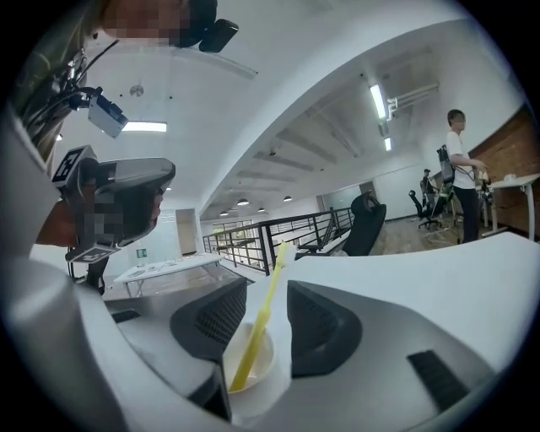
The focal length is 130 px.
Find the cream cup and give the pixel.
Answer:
(260,358)

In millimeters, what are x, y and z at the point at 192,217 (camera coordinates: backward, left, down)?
(-5217, 3399, 106)

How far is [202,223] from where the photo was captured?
5.553m

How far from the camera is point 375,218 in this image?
0.620 m

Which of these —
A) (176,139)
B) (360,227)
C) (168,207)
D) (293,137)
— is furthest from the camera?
(168,207)

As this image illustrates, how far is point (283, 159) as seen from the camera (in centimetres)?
445.6

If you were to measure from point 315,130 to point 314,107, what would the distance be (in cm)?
116.5

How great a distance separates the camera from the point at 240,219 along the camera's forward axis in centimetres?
649.3

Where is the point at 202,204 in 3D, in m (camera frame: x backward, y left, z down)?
(-4.367, 2.414, -0.380)

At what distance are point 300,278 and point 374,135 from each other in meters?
5.251

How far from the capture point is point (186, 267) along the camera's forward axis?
717mm

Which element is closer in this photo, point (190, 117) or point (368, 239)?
point (368, 239)

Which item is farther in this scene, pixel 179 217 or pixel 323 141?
pixel 179 217

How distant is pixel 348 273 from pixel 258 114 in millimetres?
1922

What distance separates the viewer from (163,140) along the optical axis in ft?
7.274

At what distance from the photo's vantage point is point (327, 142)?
3.701m

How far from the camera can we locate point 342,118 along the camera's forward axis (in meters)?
2.547

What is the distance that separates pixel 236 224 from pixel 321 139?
523.6 centimetres
